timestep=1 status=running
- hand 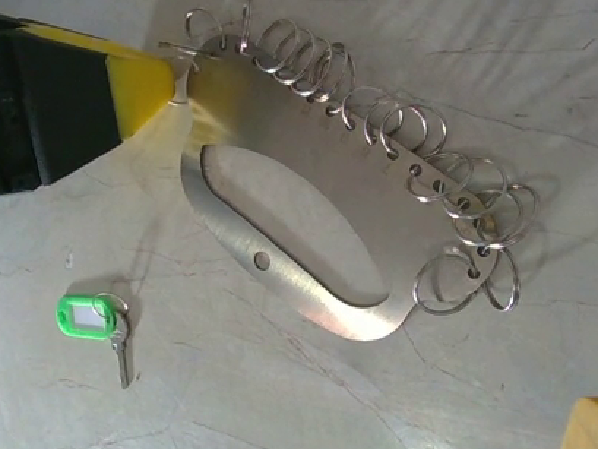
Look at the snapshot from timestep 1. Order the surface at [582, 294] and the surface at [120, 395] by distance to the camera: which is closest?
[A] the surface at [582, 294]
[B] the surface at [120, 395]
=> [A] the surface at [582, 294]
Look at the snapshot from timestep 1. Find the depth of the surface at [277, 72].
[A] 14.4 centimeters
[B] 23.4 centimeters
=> [B] 23.4 centimeters
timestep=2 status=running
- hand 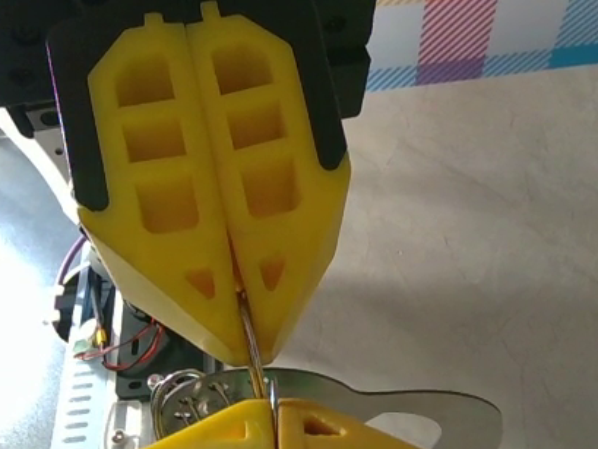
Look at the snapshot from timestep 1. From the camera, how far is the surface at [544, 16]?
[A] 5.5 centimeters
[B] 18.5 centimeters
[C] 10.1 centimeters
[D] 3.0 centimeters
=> [B] 18.5 centimeters
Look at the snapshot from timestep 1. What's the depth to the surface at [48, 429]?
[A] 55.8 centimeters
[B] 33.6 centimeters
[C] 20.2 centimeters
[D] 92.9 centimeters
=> [B] 33.6 centimeters
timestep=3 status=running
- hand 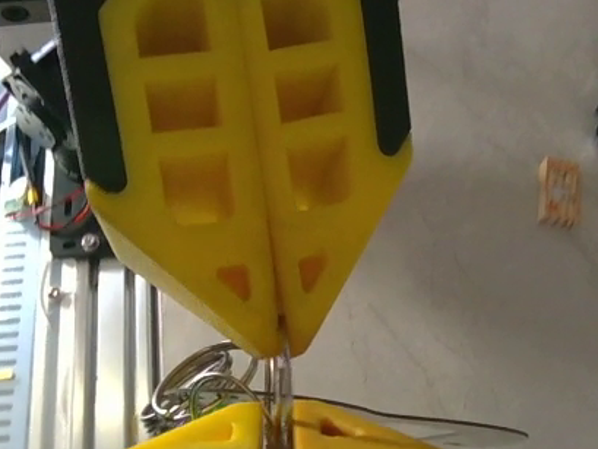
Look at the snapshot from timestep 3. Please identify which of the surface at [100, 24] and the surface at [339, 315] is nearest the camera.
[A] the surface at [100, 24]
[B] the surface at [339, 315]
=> [A] the surface at [100, 24]
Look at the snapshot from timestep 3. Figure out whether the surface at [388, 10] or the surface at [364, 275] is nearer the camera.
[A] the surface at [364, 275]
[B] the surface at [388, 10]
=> [B] the surface at [388, 10]
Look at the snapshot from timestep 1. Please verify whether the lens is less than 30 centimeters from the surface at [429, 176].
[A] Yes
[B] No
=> [A] Yes
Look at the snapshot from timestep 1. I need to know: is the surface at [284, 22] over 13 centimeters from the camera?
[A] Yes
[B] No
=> [A] Yes
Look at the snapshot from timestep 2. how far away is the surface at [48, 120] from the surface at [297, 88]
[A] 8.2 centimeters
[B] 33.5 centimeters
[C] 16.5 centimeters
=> [A] 8.2 centimeters
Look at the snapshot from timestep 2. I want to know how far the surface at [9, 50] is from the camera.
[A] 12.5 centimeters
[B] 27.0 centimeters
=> [A] 12.5 centimeters
